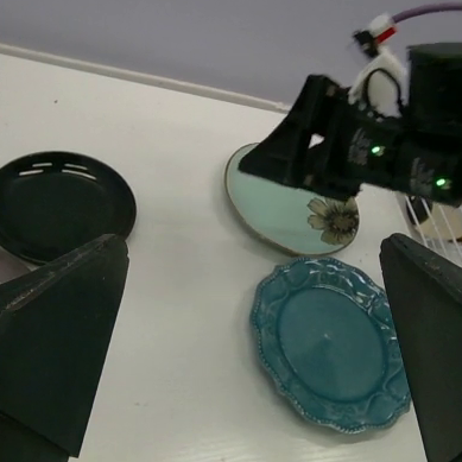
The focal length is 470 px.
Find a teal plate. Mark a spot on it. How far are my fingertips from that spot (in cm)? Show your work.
Where the fingertips would meet: pixel (253, 243), depth: about 14.9 cm
Teal plate: pixel (322, 320), depth: about 52.8 cm
Ahead = object depth - fingertip depth = 52.8 - 14.9 = 37.9 cm
Right of the fingertips: about 6.3 cm
Down from the fingertips: about 12.8 cm
Total distance = sqrt(ahead^2 + right^2 + down^2) = sqrt(37.9^2 + 6.3^2 + 12.8^2) = 40.5 cm
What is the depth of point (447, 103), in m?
0.322
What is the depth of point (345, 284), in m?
0.565
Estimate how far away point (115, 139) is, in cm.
59.0
